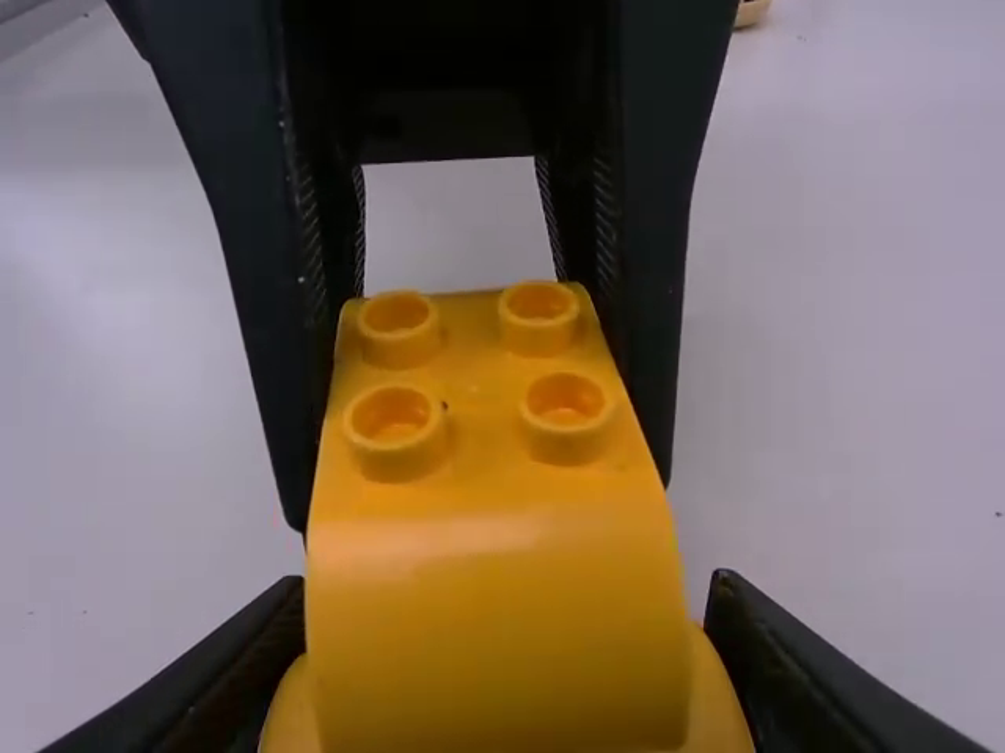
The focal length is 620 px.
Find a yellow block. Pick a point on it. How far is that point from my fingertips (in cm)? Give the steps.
Where the fingertips would meet: pixel (508, 609), depth ≈ 9.5 cm
Yellow block: pixel (497, 589), depth ≈ 5.7 cm
Forward = object depth - fingertip depth = 5.7 - 9.5 = -3.8 cm
Right of the fingertips ≈ -0.1 cm
Down from the fingertips ≈ -1.6 cm
Total distance = √(forward² + right² + down²) = √((-3.8)² + (-0.1)² + (-1.6)²) = 4.1 cm
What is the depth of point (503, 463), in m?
0.064
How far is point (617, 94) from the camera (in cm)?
6.6
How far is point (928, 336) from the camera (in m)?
0.160
